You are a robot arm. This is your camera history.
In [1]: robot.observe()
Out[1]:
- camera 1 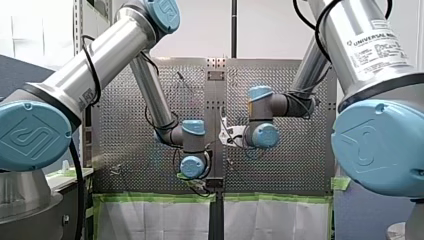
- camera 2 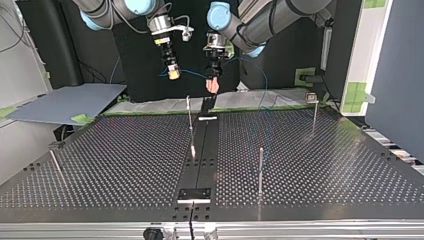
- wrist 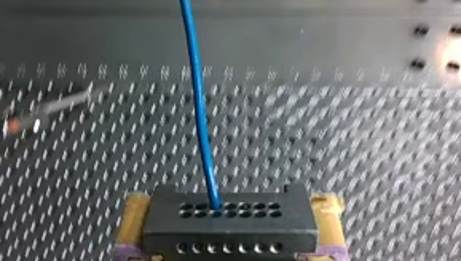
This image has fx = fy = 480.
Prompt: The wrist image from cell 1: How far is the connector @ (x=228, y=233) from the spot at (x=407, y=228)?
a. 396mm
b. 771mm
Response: a

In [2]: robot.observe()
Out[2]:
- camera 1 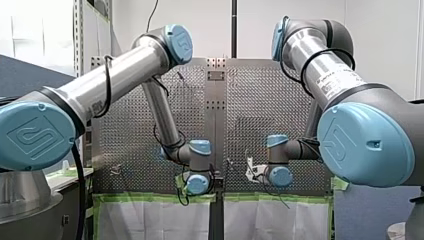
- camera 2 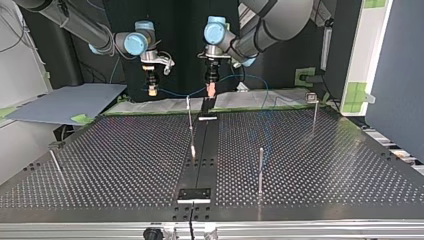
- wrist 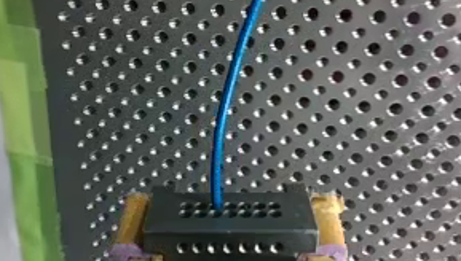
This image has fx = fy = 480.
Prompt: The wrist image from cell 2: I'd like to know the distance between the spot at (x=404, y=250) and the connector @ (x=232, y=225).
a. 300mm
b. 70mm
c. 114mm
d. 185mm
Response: a

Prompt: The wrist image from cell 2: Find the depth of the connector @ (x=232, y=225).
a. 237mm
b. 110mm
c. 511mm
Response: b

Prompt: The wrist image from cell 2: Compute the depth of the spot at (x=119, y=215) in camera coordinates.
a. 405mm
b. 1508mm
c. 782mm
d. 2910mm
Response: a

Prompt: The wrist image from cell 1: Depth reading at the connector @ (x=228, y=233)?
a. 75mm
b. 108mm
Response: b

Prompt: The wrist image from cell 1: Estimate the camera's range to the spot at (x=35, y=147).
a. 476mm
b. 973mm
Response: a

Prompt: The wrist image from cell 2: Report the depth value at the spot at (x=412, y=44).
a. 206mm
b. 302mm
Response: b

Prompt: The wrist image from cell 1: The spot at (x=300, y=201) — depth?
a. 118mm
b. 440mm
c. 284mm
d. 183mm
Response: a

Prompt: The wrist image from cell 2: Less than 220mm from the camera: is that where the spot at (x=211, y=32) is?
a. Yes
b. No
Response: b

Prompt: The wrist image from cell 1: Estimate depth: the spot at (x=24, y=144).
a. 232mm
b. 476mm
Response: b

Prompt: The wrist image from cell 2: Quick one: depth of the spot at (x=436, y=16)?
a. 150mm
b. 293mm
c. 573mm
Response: b

